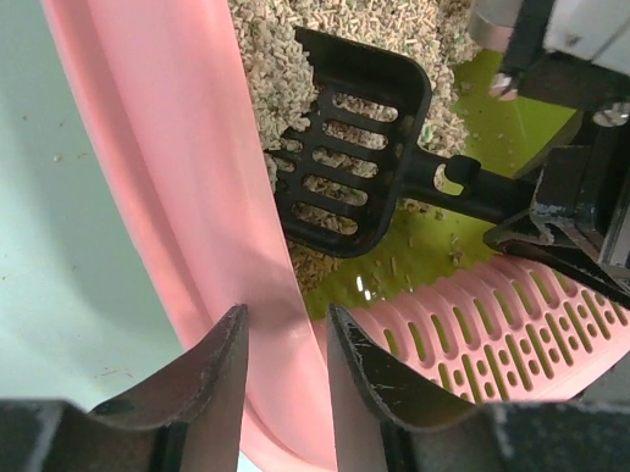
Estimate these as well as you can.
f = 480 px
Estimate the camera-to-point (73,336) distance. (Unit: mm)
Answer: Roughly 222 millimetres
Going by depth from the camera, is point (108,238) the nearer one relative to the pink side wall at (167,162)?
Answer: No
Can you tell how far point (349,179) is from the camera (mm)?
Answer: Roughly 247 millimetres
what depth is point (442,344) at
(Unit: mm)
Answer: Roughly 203 millimetres
